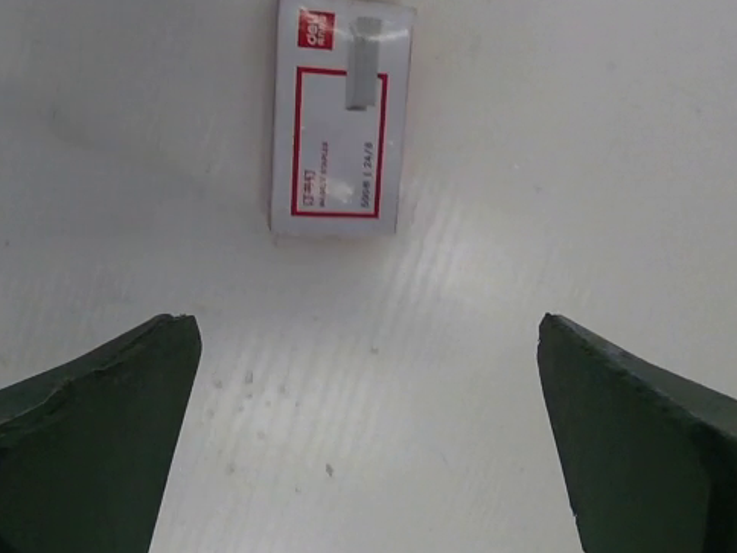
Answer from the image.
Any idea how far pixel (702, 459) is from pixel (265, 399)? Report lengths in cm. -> about 15.1 cm
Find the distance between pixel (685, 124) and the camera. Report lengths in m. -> about 0.215 m
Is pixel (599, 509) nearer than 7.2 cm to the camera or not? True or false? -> false
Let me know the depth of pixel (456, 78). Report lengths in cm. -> about 18.9 cm
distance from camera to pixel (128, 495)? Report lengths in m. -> about 0.111 m
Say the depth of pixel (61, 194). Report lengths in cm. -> about 16.9 cm
